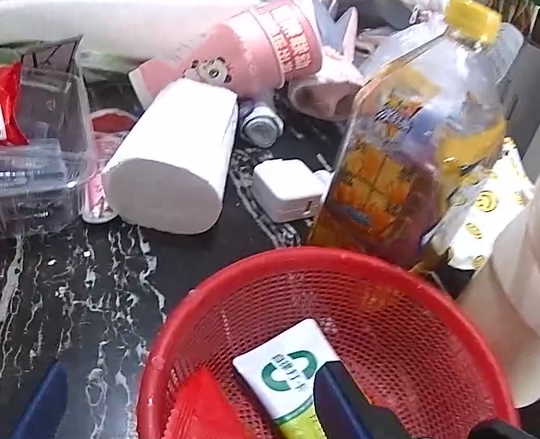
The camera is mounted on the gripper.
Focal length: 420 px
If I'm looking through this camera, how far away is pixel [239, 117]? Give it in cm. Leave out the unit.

39.3

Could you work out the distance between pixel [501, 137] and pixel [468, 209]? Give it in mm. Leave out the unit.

50

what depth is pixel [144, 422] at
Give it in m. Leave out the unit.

0.131

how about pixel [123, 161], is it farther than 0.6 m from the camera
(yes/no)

No

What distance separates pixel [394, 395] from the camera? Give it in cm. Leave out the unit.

22.3

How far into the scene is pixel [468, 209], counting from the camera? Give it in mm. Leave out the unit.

238

